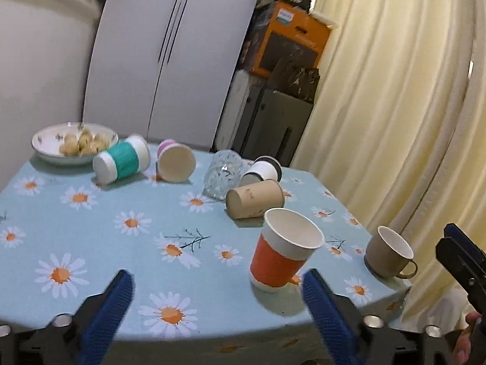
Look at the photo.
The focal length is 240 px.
1. A gripper starting at the camera moves straight at a fixed speed. Which of the teal-banded cup at pixel (121, 163) or the orange-banded paper cup at pixel (286, 250) takes more time to reach?
The teal-banded cup.
2. If this photo were rotated 90 degrees counterclockwise, would the beige mug be below or above the brown paper cup at pixel (255, 200)?
Above.
3. Listing them right to left as the camera sees them, which should I name first, the orange-banded paper cup at pixel (286, 250) or the beige mug?
The beige mug.
4. Does reaching the black lid with the camera take a longer move than reaching the beige mug?
Yes.
5. Should a gripper that must stay clear of the teal-banded cup at pixel (121, 163) avoid moving right from the orange-banded paper cup at pixel (286, 250), as seen by the camera?
No.
6. Were the photo reflected across its vertical midline, where would the teal-banded cup at pixel (121, 163) end up, right or left?
Right.
